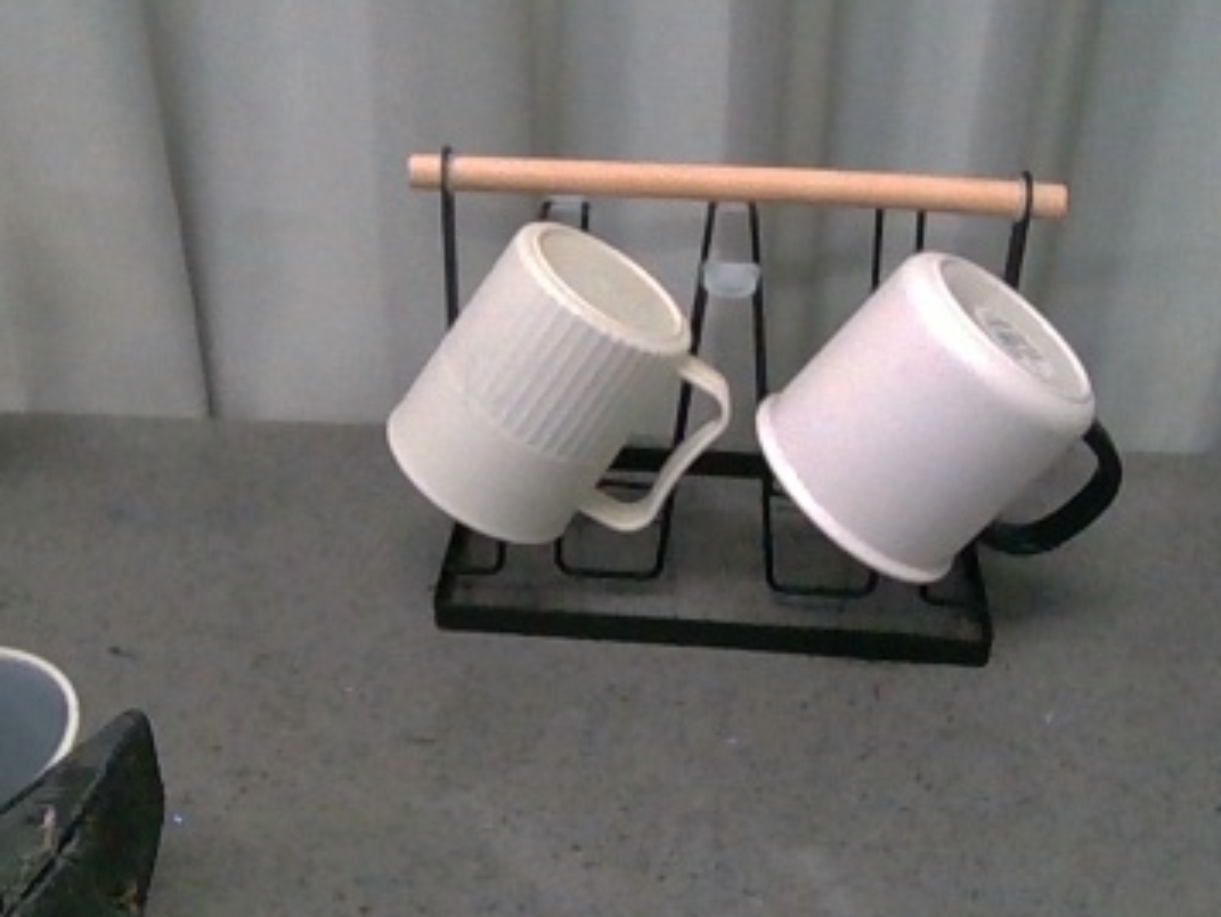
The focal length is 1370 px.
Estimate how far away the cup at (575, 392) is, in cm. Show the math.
Real size ≈ 11.3 cm
Opposite edges: (479, 528), (653, 283)
Size in pixels = √((653 - 479)² + (528 - 283)²) = 301 px
Depth = focal length × real size / size in pixels = 1370 × 11.3 / 301 = 51.4 cm
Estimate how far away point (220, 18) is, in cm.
60.7
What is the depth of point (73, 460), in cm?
66.7
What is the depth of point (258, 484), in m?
0.649
